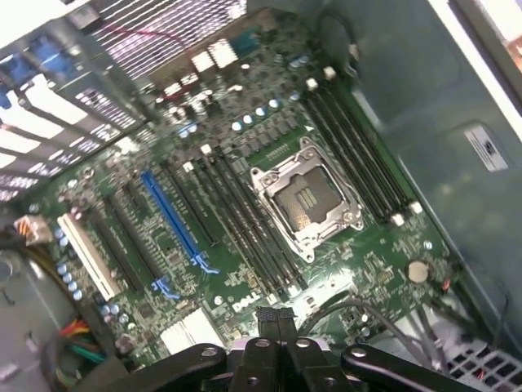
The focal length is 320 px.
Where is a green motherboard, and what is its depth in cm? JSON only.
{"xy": [180, 220], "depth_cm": 29.6}
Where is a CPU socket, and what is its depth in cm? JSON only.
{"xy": [305, 195], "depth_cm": 30.3}
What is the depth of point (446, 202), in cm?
27.1
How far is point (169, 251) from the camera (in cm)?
29.9
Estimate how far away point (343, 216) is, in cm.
29.9
